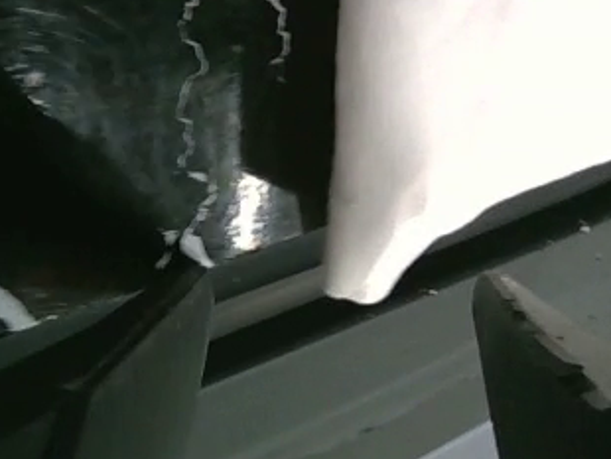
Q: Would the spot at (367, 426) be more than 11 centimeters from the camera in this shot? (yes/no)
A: yes
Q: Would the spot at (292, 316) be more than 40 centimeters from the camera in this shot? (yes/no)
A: no
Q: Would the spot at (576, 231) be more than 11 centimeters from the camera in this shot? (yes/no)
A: yes
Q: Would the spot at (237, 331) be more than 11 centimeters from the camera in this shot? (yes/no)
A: yes
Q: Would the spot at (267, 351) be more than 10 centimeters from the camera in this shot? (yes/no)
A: yes
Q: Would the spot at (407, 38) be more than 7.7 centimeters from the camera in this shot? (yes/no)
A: yes
